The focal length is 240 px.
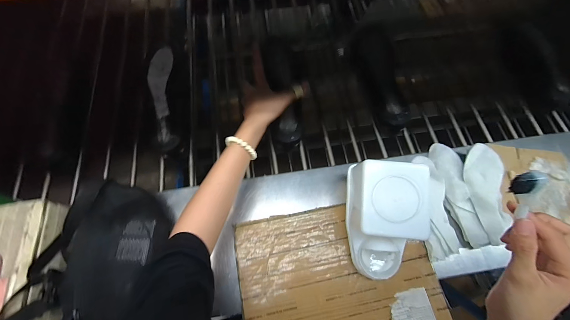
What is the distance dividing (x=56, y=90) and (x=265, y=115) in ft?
1.671

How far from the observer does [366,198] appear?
0.344 m

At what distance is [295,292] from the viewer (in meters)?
0.413

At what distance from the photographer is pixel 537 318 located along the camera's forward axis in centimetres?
24.3

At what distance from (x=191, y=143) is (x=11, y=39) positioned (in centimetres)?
63.5

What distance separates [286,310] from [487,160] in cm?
44.1

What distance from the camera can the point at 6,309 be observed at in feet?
1.077

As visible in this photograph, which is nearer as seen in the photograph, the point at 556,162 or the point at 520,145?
the point at 556,162

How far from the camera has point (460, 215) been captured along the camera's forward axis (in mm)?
439

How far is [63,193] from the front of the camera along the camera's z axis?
21.19 inches

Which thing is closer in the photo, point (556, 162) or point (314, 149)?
point (556, 162)

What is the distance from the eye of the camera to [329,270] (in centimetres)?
42.6

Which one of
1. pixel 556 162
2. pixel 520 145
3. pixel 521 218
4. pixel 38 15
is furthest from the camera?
pixel 38 15

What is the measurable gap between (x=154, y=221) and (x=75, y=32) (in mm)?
694

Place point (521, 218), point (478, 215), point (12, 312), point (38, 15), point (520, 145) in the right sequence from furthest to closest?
point (38, 15) > point (520, 145) > point (478, 215) > point (12, 312) > point (521, 218)

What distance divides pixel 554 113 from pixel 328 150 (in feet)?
1.852

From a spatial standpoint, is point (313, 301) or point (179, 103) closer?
point (313, 301)

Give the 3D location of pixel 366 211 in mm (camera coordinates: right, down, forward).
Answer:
(117, 73, 343)

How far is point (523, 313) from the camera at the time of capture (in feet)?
0.807

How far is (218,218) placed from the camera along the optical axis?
0.347 meters

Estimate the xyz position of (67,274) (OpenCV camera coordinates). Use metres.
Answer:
(-0.326, 0.171, 0.360)

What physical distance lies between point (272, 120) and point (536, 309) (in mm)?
388

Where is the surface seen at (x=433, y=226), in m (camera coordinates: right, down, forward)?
(0.267, 0.119, 0.433)
